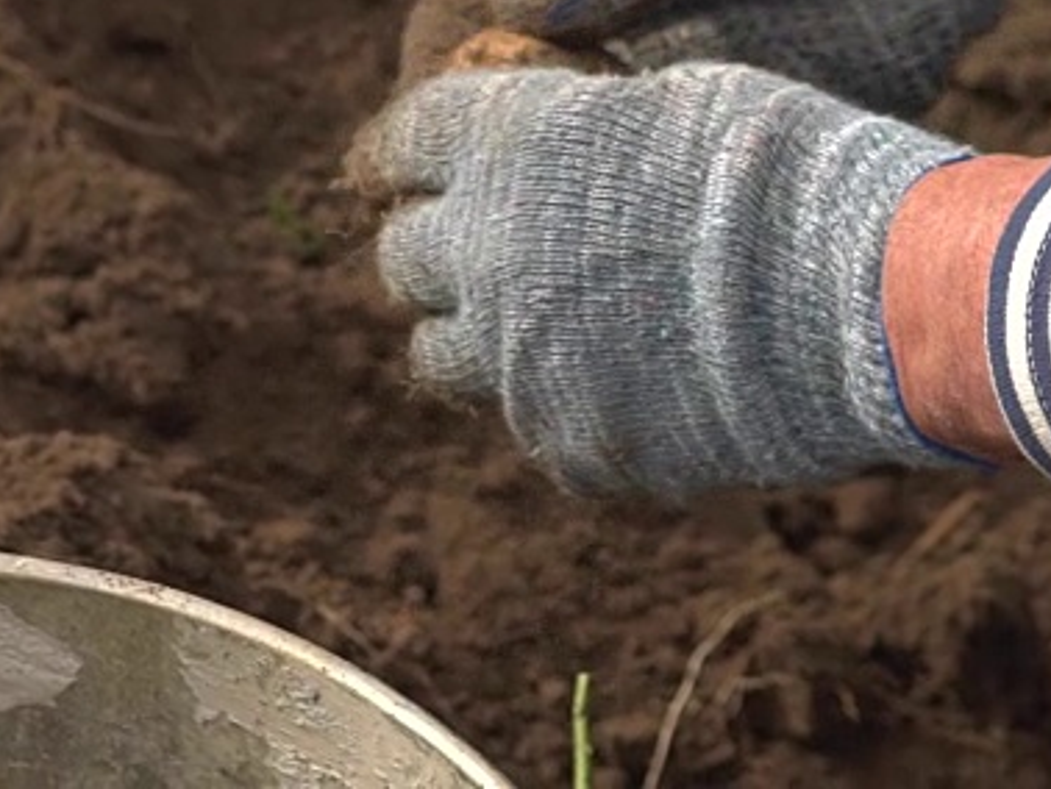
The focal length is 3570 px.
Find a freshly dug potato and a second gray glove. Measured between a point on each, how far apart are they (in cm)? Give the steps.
Freshly dug potato: at (524, 54), depth ~ 86.9 cm
Second gray glove: at (657, 268), depth ~ 80.9 cm
Gap across the image ~ 6.0 cm
Depth gap = 86.9 - 80.9 = 6.0 cm
Total distance = sqrt(gap across the image**2 + depth gap**2) = sqrt(6.0**2 + 6.0**2) = 8.5 cm
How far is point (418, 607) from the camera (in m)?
0.931
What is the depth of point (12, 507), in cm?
85.6
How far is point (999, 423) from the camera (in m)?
0.776
